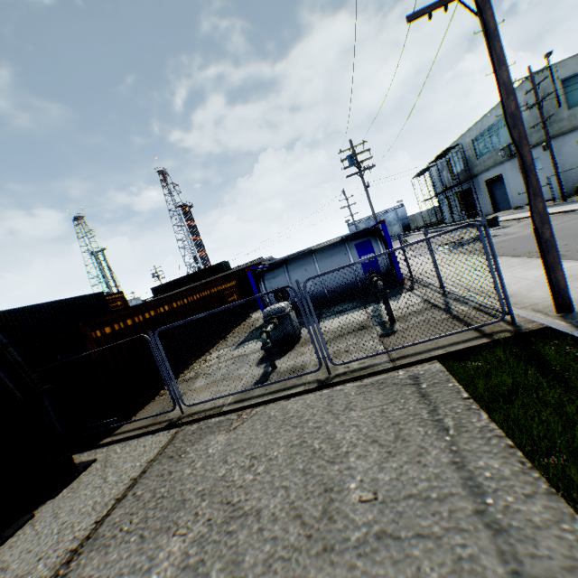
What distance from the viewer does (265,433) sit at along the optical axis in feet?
13.1

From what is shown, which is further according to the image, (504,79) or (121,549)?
(504,79)

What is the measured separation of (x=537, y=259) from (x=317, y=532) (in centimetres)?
1096

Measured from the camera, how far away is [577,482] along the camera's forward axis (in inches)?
98.3

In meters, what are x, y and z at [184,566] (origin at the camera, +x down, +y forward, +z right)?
(2.34, 2.44, -0.88)

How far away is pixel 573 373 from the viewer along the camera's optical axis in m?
4.01

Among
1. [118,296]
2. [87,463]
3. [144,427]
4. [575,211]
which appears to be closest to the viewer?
[87,463]

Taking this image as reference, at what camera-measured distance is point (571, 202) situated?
19.7 metres

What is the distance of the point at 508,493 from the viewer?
2.11 m

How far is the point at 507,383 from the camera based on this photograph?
4.05 metres

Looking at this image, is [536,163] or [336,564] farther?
[536,163]

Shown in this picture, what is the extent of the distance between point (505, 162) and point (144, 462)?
37.2 m

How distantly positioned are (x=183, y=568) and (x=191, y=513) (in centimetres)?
61

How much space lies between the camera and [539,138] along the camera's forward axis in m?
23.5

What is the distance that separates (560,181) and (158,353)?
28.6 m

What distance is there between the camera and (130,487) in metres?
3.88

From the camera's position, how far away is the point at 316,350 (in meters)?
6.32

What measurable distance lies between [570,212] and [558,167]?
30.2 feet

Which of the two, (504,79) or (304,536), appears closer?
(304,536)

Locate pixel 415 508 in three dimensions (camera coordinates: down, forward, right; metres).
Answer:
(1.70, 2.24, 0.98)

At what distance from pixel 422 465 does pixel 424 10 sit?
7.19 m

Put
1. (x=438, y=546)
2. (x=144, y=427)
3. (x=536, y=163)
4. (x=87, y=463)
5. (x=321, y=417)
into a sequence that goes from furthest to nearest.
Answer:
1. (x=536, y=163)
2. (x=144, y=427)
3. (x=87, y=463)
4. (x=321, y=417)
5. (x=438, y=546)

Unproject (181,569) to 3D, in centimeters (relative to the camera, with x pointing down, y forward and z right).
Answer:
(235, 242, -90)
